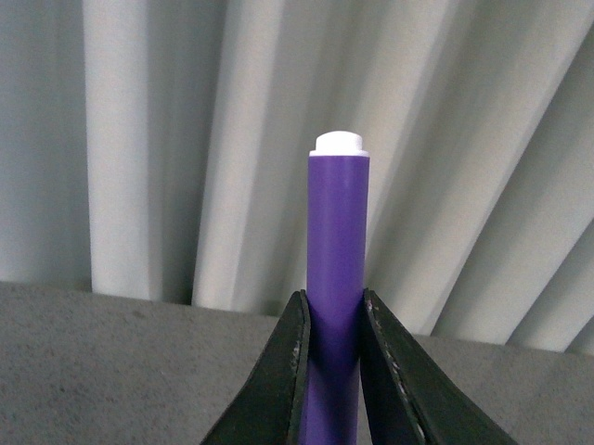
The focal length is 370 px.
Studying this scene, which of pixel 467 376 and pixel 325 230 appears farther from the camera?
pixel 467 376

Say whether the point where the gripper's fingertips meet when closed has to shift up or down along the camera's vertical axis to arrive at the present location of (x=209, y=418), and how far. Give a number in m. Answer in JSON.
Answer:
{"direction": "down", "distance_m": 0.146}

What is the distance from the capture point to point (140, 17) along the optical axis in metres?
0.296

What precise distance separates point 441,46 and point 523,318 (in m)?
0.412

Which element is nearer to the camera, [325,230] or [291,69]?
[325,230]

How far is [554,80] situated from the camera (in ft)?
1.165

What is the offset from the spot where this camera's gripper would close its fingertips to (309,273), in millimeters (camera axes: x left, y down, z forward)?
(6, -10, -8)

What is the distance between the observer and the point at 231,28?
0.337m

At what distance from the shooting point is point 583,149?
0.407 m

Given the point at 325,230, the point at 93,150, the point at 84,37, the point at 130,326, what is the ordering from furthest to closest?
1. the point at 130,326
2. the point at 93,150
3. the point at 84,37
4. the point at 325,230

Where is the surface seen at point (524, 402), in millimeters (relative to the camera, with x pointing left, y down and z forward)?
(-274, 210, 441)

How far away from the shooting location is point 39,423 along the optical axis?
0.287 m

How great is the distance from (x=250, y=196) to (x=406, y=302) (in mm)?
259

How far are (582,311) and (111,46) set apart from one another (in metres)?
0.656

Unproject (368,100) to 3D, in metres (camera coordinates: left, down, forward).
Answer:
(-0.072, -0.129, 0.373)

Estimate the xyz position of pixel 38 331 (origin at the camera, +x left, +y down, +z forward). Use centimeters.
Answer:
(25.8, 10.3, 36.6)

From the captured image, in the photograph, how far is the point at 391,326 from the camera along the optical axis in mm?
82

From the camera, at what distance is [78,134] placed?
38.1 cm

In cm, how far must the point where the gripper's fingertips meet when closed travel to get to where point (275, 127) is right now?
29.0

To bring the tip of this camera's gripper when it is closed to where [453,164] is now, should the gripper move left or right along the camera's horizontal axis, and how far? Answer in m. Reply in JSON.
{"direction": "right", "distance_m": 0.171}

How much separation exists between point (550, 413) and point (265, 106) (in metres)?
0.478

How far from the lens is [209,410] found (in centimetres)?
33.1

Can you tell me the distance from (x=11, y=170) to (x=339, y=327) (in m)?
0.415

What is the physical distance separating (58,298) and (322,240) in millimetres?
428

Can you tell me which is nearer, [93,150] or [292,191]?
[93,150]

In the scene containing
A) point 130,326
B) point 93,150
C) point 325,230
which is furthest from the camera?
point 130,326

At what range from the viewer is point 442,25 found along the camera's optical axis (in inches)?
12.75
